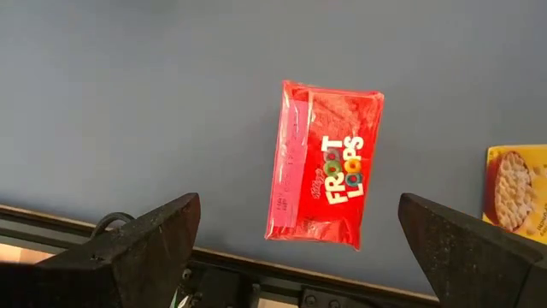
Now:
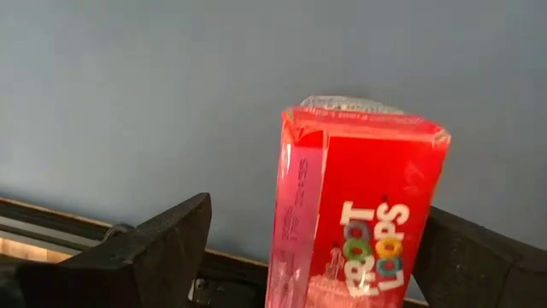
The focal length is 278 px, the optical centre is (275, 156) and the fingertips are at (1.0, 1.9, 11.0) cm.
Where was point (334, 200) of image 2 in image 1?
[316, 135]
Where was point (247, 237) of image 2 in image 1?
[231, 231]
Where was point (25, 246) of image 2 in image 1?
[5, 247]
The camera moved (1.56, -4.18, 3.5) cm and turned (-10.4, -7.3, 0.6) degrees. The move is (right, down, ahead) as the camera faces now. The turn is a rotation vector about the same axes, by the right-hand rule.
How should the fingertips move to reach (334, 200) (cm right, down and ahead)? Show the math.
Same point in image 1: (316, 135)
Lens distortion: small
With the camera's turn undone = (316, 135) rotated by (10.4, 7.3, -0.6) degrees = (355, 81)
Parallax in y = 81 − 200 = -119 px
Pixels from centre = 81 − 156 = -75 px
Depth = (focal length × move down − pixels from centre × move ahead) ÷ parallax = (278 × (-4.18) − (-75) × 3.5) ÷ (-119) = (-1162.04 − (-262.5)) ÷ (-119) = -899.54 ÷ (-119) = 7.6 cm
Right of the camera = (x − centre x) × depth ÷ focal length = (334 − 275) × 7.6 ÷ 278 = 1.6 cm
Down from the camera = (y − centre y) × depth ÷ focal length = (200 − 156) × 7.6 ÷ 278 = 1.2 cm
Offset = (right, down, depth) − fingertips = (1.6, 1.2, 7.6) − (1.0, 1.9, 11.0) = (0.6, -0.7, -3.4) cm
Between the fingers? no
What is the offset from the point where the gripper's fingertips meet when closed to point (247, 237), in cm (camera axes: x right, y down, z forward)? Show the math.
Same point in image 1: (231, 231)
Lens distortion: small
With the camera's turn undone = (231, 231) rotated by (10.4, 7.3, -0.6) degrees = (268, 178)
Parallax in y = 178 − 237 = -59 px
Pixels from centre = 178 − 156 = 22 px
Depth = (focal length × move down − pixels from centre × move ahead) ÷ parallax = (278 × (-4.18) − 22 × 3.5) ÷ (-59) = (-1162.04 − 77) ÷ (-59) = -1239.04 ÷ (-59) = 21.0 cm
Right of the camera = (x − centre x) × depth ÷ focal length = (247 − 275) × 21.0 ÷ 278 = -2.1 cm
Down from the camera = (y − centre y) × depth ÷ focal length = (237 − 156) × 21.0 ÷ 278 = 6.1 cm
Offset = (right, down, depth) − fingertips = (-2.1, 6.1, 21.0) − (1.0, 1.9, 11.0) = (-3.1, 4.2, 10.0) cm
Between the fingers? no
